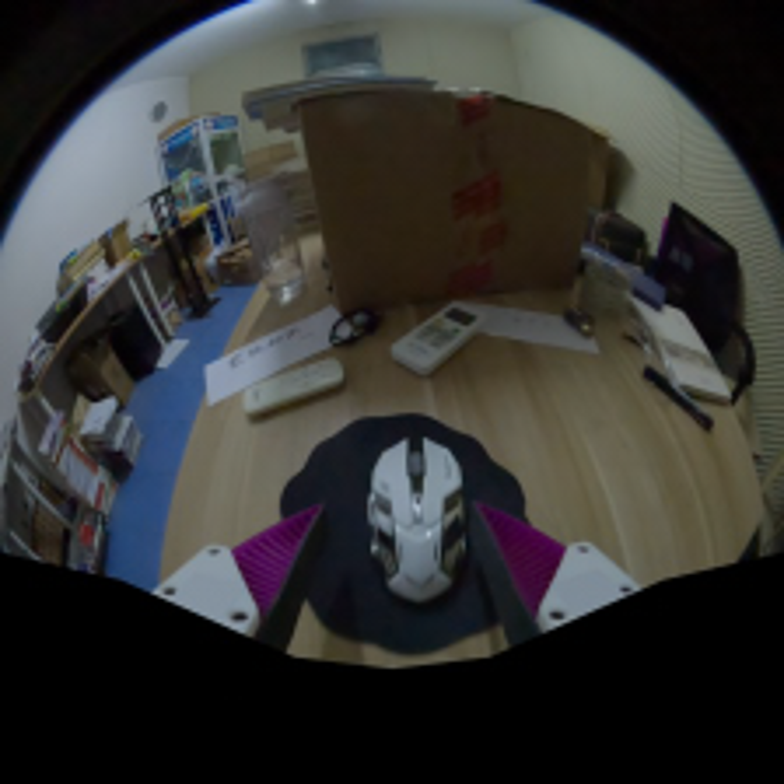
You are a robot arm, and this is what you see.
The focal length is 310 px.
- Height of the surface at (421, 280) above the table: 4 centimeters
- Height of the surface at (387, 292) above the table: 3 centimeters
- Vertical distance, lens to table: 24 centimeters
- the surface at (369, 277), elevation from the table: 6 centimeters
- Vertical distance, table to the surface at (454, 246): 9 centimeters
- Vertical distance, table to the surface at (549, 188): 18 centimeters
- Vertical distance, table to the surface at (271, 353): 0 centimeters
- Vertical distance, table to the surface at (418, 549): 5 centimeters
